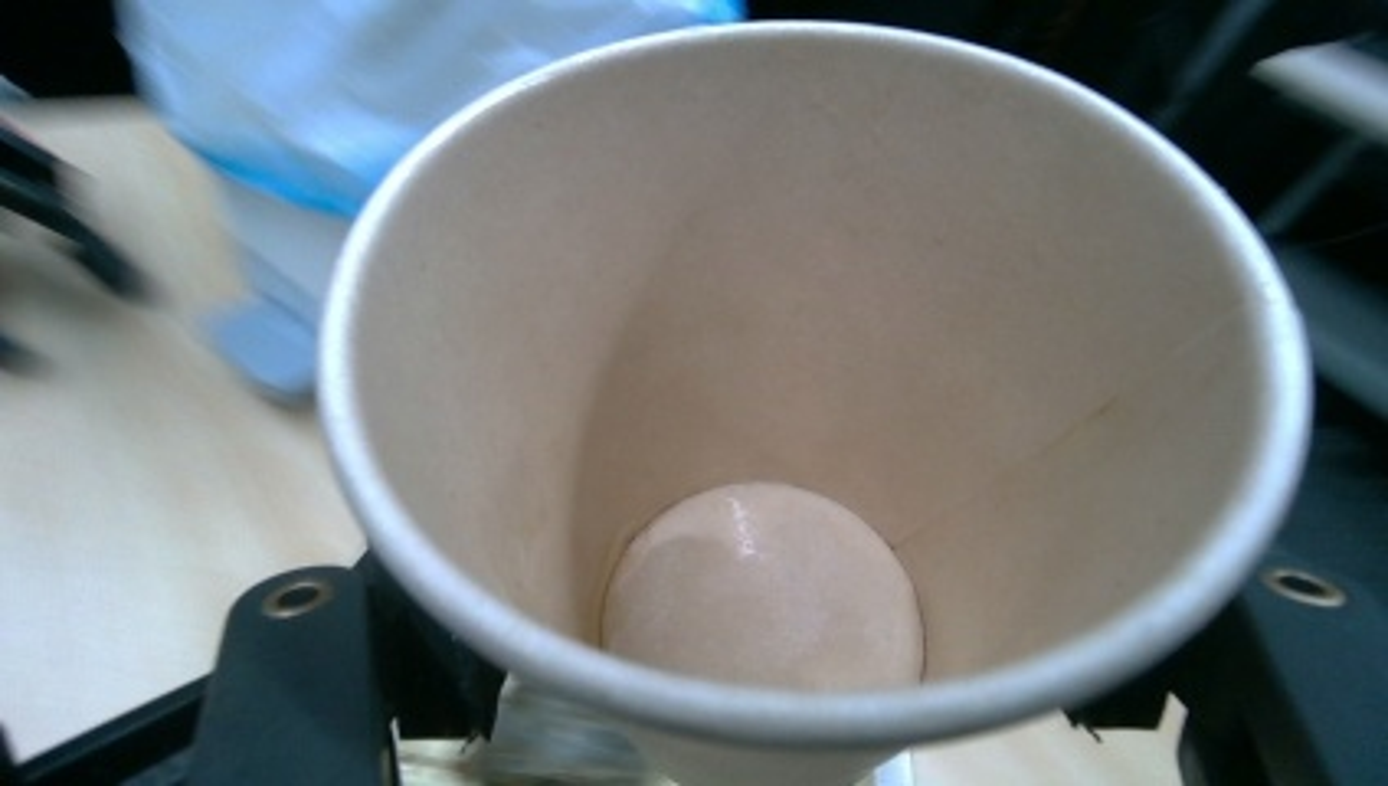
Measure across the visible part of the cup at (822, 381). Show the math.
Actual size: about 8.0 cm
Opposite edges: (368, 531), (1257, 239)
Size in pixels = sqrt((1257 - 368)^2 + (531 - 239)^2) = 936 px
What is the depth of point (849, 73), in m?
0.089
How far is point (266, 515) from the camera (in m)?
0.325
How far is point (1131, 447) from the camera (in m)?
0.076
